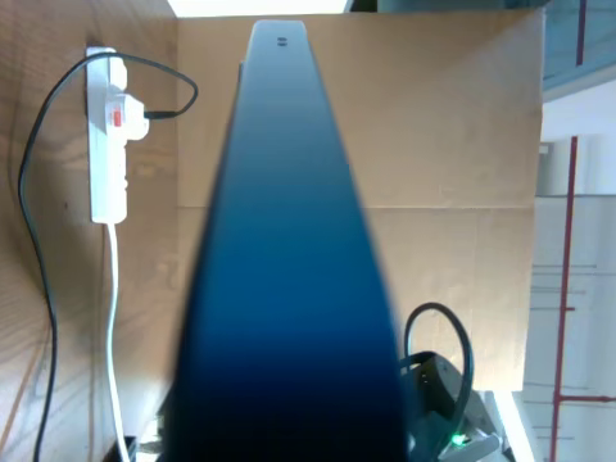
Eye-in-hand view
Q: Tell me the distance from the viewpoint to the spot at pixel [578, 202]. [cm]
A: Approx. 317.3 cm.
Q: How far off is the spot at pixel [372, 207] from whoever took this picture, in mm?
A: Approx. 919 mm.
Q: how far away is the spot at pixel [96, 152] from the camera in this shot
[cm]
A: Approx. 47.1 cm.
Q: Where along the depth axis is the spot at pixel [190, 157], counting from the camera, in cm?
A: Approx. 89.7 cm.
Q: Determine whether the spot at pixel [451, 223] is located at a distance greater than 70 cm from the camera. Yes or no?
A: Yes.
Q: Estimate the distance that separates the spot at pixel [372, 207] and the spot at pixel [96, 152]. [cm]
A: Approx. 59.3 cm.
